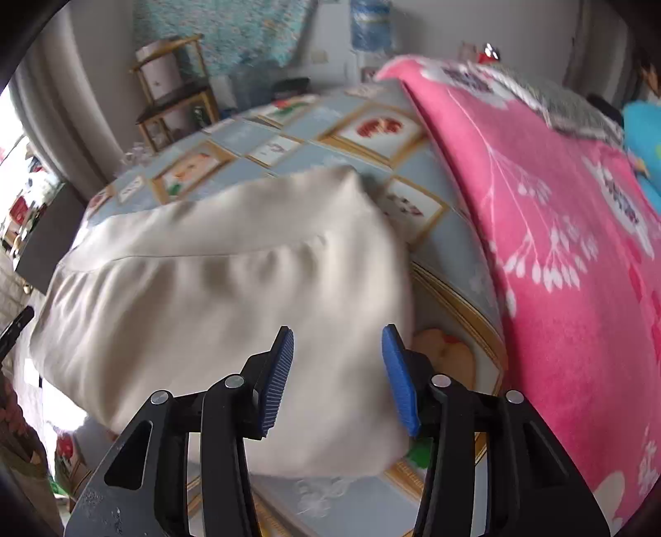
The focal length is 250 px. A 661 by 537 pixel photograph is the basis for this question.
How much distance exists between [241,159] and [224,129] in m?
0.156

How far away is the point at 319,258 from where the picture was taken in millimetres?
207

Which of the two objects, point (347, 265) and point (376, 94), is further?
point (376, 94)

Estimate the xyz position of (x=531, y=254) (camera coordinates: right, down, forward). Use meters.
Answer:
(0.199, -0.017, 0.203)

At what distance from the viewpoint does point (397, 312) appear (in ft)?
0.550

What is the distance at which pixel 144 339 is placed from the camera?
0.176 m

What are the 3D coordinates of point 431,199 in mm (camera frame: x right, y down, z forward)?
(100, -76, 249)

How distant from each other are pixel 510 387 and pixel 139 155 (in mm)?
1782

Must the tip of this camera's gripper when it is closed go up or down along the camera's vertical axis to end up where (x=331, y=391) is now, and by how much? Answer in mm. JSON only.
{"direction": "down", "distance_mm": 41}

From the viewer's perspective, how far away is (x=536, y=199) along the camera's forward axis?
0.242 metres

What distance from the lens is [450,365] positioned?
0.545ft

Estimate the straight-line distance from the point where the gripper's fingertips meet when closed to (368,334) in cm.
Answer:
4.0

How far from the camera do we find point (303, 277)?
203mm

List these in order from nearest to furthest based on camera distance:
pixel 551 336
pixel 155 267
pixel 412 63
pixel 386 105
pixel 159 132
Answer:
pixel 551 336, pixel 155 267, pixel 386 105, pixel 412 63, pixel 159 132

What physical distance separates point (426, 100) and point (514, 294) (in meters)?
0.357

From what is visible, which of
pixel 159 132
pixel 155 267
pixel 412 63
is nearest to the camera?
pixel 155 267

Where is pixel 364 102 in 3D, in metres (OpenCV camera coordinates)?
(0.048, -0.295, 0.373)

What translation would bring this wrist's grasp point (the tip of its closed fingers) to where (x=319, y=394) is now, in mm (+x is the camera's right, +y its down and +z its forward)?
(-13, 44, 22)

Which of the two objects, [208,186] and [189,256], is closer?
[189,256]

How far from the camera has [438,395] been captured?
7.1 centimetres

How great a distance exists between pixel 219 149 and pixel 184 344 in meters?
0.345

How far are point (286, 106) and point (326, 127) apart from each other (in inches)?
5.75

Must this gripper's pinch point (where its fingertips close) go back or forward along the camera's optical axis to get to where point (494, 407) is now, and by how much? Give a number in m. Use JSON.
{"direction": "back", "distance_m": 0.062}

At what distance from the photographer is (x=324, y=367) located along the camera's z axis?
16.2 centimetres

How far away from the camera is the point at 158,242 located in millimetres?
220

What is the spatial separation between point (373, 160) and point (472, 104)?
30.4cm
